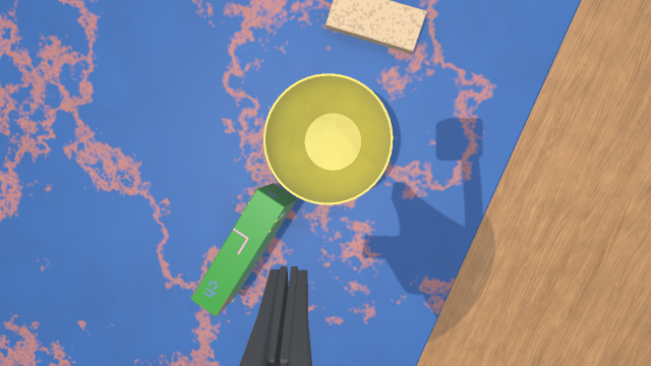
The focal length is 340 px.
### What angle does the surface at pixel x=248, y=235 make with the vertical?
90 deg.

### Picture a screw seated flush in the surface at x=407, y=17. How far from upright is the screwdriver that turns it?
0 deg.

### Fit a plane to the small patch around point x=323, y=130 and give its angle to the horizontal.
0 deg.

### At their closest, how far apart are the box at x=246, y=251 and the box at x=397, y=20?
0.17 meters.

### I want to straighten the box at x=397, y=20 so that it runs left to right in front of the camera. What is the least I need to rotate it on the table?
18 deg.

